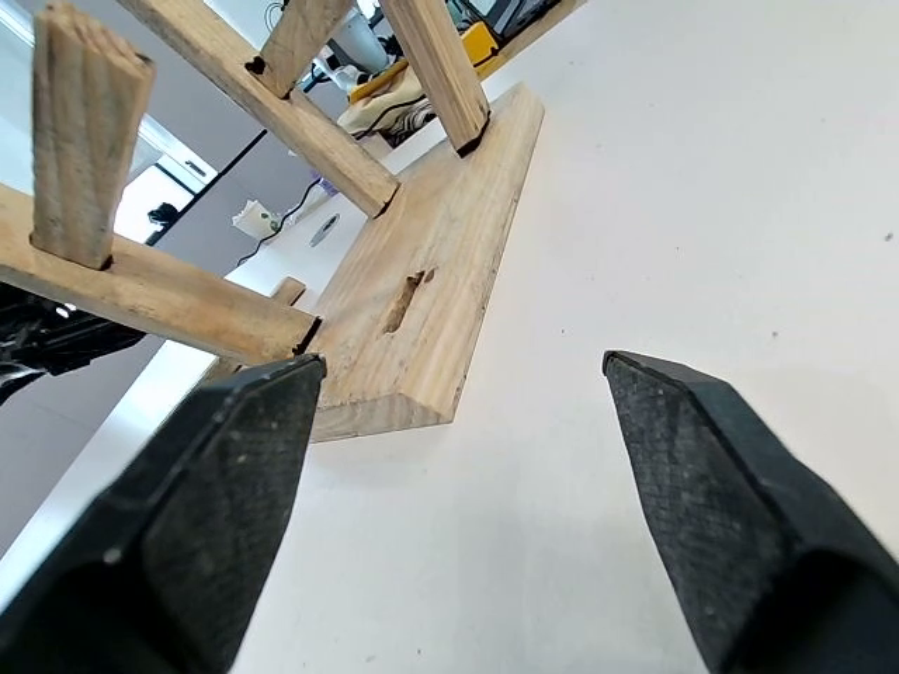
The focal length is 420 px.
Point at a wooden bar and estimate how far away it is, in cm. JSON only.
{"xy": [423, 27], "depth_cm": 24.9}
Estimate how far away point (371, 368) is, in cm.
19.2
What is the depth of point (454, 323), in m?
0.18
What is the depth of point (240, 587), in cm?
6.8
